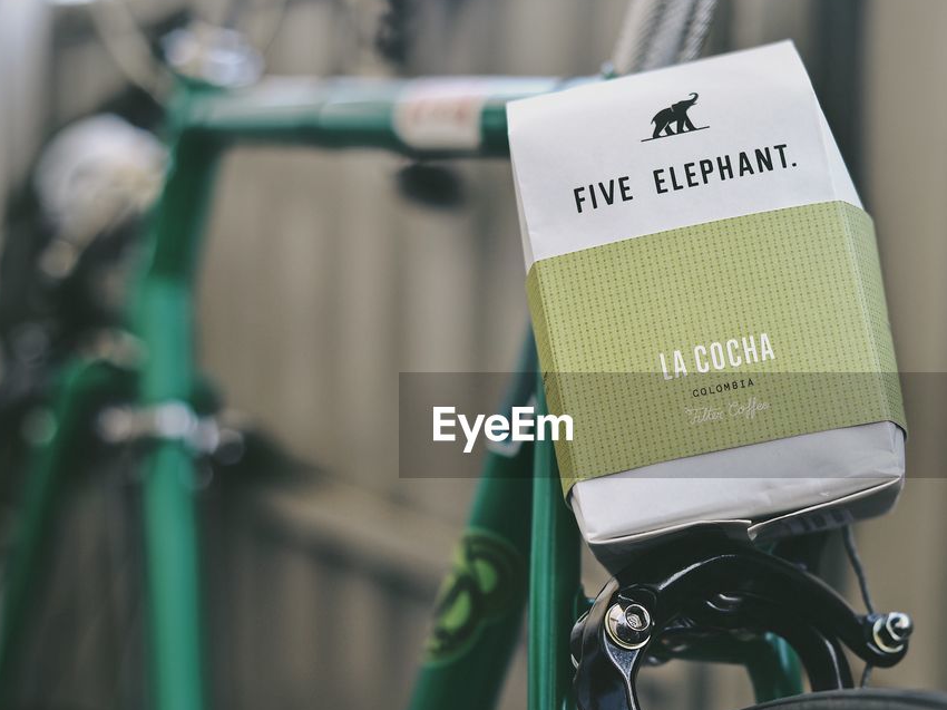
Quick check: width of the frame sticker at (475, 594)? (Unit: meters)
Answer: around 0.032 metres
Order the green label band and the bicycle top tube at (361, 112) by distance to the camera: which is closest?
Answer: the green label band
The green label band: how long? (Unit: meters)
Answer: around 0.116 metres
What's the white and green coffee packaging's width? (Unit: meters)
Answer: around 0.118 metres
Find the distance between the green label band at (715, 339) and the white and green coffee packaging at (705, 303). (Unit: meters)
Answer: around 0.013 metres
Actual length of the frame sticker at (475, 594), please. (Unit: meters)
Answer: around 0.063 metres
